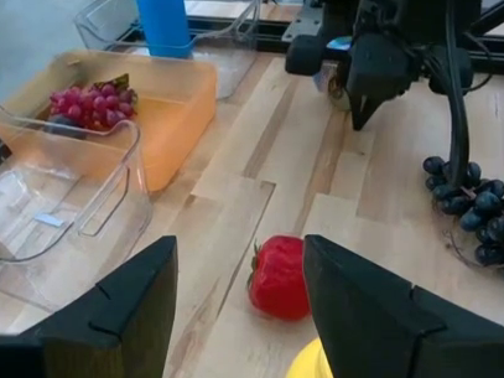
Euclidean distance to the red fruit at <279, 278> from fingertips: 20.9cm
